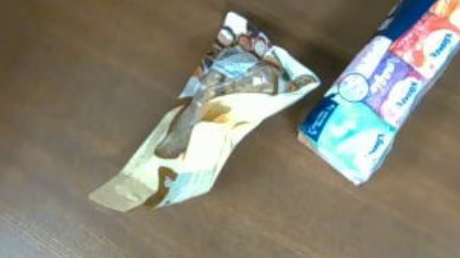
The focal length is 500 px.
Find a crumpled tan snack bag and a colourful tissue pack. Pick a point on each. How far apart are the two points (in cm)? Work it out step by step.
Crumpled tan snack bag: at (214, 113), depth ≈ 43.6 cm
Colourful tissue pack: at (413, 77), depth ≈ 43.1 cm
Offset in the image plane ≈ 17.6 cm
Depth offset = 43.6 - 43.1 = 0.5 cm
Straight-line distance = √(offset in the image plane² + depth offset²) = √(17.6² + 0.5²) = 17.6 cm
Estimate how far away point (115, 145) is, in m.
0.48
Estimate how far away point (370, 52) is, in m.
0.44
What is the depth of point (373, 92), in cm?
42.6
